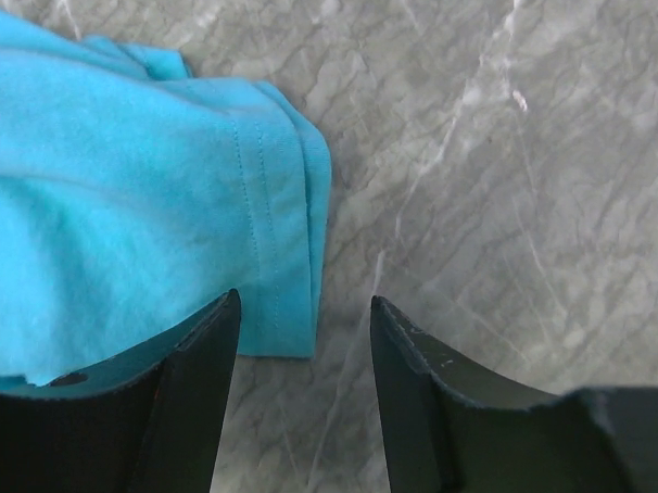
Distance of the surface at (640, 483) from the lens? about 30 mm
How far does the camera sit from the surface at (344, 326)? about 156 mm
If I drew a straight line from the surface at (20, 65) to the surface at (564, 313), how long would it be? about 190 mm
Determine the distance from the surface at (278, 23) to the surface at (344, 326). about 119 mm
